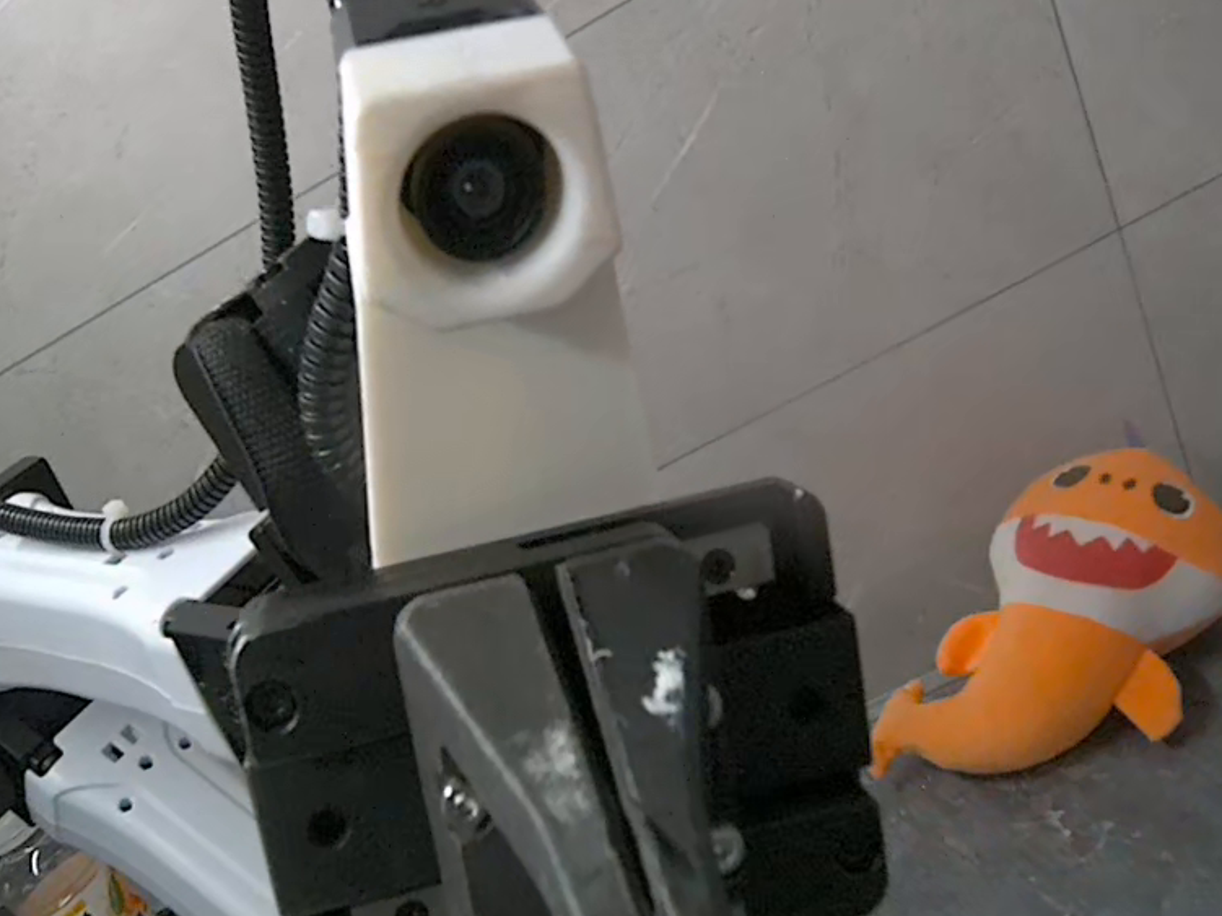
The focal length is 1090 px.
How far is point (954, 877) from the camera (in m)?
0.567
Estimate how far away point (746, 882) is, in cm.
18.1
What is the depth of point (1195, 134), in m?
0.671
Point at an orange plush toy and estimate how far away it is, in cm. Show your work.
Pixel: (1121, 563)
Edges: (995, 773), (1183, 474)
Size in the image = sqrt((1183 - 995)^2 + (773 - 474)^2) = 353 px
Actual size: about 18.5 cm
Distance from the camera = focal length * actual size / size in the image = 1090 * 18.5 / 353 = 57.1 cm
